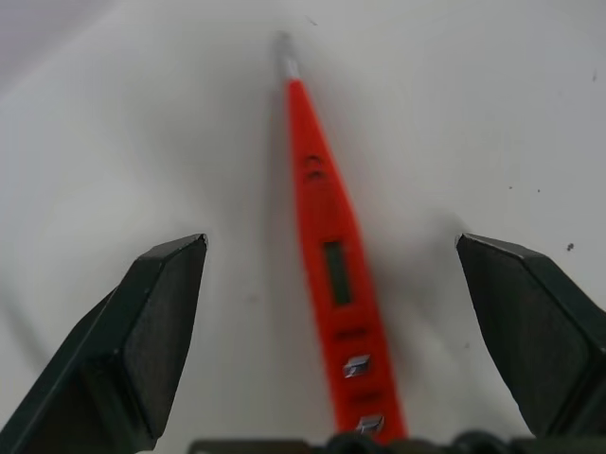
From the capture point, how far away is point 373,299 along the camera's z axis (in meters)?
0.095

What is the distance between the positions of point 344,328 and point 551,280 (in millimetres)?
46

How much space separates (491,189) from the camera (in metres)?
0.106

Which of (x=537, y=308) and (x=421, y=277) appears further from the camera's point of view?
(x=421, y=277)

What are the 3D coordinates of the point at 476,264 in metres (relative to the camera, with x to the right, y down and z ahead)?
(0.042, 0.009, 0.091)

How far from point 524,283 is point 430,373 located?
0.038m

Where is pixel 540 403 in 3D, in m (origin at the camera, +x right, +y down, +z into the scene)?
(0.045, 0.034, 0.071)

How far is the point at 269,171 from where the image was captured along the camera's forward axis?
10.9 cm

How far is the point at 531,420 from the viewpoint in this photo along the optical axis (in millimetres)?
73

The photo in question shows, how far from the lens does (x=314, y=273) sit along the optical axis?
9.7 centimetres

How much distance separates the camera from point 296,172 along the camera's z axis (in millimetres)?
104

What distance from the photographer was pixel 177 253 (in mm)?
81

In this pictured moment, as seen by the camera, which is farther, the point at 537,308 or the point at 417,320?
the point at 417,320

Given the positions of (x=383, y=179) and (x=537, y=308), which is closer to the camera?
(x=537, y=308)

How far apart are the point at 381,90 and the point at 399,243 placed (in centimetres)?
4.6

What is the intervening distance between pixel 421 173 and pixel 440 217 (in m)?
0.014

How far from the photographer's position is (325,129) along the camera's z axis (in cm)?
10.9

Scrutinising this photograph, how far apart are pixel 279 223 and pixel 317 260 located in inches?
0.68

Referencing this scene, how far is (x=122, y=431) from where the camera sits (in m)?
0.063

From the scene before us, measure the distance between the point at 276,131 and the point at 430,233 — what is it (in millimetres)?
53

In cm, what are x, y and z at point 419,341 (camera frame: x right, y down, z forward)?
(3.1, 3.0, 10.0)
